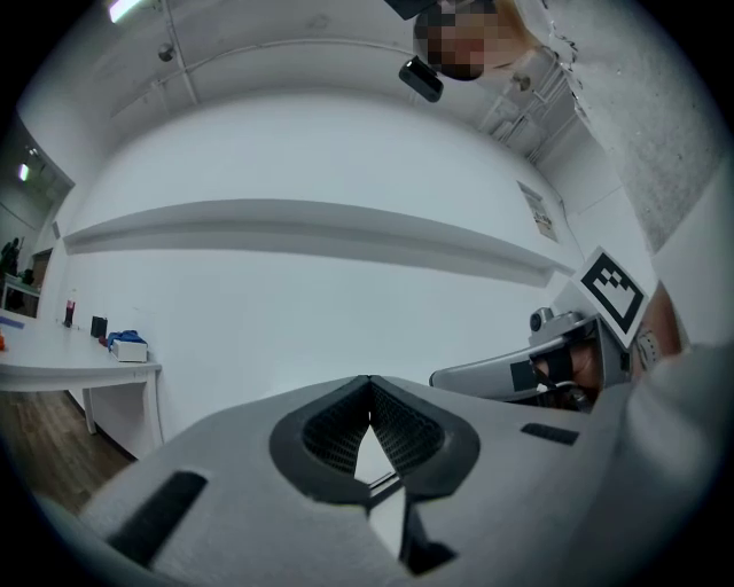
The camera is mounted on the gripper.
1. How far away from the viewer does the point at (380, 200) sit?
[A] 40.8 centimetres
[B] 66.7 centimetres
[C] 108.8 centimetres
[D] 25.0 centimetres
B
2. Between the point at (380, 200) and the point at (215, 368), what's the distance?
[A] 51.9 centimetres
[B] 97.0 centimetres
B
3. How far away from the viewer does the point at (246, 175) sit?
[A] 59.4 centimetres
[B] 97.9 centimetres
A
